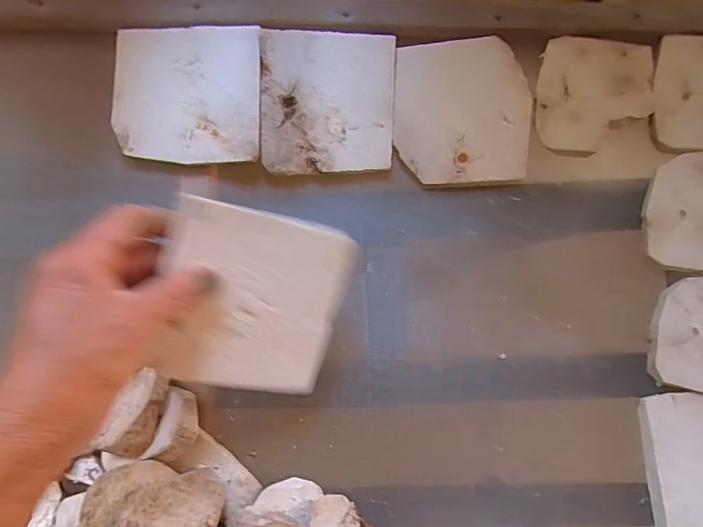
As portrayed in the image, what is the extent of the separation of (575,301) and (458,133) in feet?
0.550

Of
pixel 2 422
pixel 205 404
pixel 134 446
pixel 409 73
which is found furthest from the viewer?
pixel 409 73

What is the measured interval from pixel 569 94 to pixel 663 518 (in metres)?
0.337

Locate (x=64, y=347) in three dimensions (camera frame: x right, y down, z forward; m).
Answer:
(-0.124, 0.036, 0.190)

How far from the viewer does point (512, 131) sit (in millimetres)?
368

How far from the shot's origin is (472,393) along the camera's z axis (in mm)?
349

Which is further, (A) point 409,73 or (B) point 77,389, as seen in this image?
(A) point 409,73

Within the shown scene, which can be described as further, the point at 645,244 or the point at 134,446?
the point at 645,244

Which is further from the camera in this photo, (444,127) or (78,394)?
(444,127)

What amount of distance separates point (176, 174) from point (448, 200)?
0.223 meters

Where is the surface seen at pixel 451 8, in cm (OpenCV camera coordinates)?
(8.2, -20.8, 36.1)

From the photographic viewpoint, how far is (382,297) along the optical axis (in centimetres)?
35.8

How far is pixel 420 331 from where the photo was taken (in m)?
0.355

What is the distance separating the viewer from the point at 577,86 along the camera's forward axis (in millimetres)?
366

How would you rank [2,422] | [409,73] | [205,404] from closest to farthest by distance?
[2,422]
[205,404]
[409,73]

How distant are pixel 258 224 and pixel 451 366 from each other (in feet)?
0.634

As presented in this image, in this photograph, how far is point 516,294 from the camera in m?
0.364

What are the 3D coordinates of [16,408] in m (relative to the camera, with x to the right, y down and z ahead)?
(-0.135, 0.059, 0.177)

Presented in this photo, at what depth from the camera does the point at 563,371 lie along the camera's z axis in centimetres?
35.7

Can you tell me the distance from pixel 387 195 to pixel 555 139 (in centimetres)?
14.6

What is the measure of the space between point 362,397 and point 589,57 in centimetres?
33.1

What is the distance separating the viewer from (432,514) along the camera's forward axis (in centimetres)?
33.8

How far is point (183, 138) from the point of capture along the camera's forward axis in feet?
1.118
